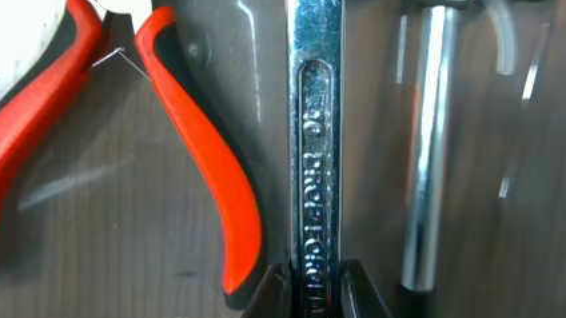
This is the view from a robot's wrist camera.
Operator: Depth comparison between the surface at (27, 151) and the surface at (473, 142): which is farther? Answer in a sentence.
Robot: Between the surface at (27, 151) and the surface at (473, 142), the one lying at greater depth is the surface at (473, 142).
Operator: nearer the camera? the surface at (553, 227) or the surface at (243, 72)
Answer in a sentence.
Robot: Of the surface at (553, 227) and the surface at (243, 72), the lower depth value goes to the surface at (243, 72).
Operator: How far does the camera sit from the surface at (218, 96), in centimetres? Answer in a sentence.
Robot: From the look of it, the surface at (218, 96) is 12.6 centimeters from the camera.
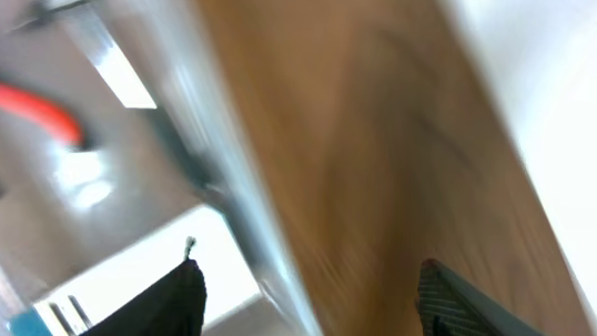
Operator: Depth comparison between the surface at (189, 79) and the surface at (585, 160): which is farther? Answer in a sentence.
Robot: Between the surface at (189, 79) and the surface at (585, 160), the one lying at greater depth is the surface at (585, 160).
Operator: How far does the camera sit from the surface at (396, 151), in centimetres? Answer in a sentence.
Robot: From the look of it, the surface at (396, 151) is 36.7 centimeters from the camera.
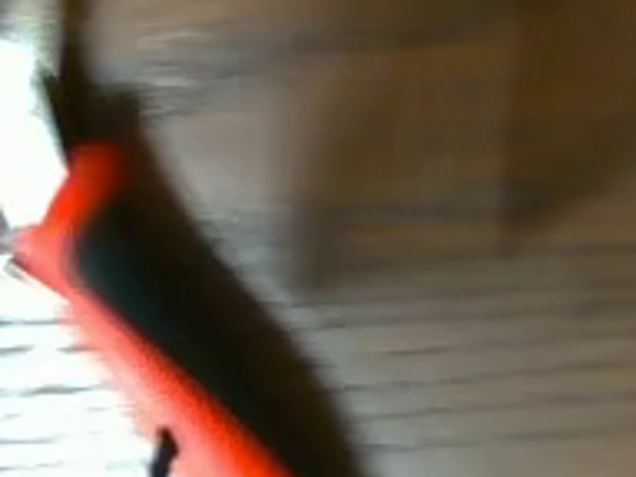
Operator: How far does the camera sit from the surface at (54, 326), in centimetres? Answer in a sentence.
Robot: From the look of it, the surface at (54, 326) is 12.5 centimeters from the camera.
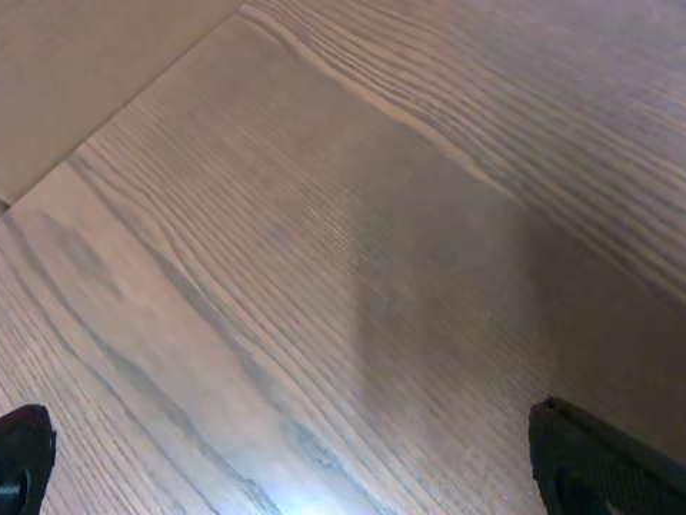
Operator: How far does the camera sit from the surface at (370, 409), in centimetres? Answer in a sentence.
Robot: From the look of it, the surface at (370, 409) is 27.0 centimeters from the camera.
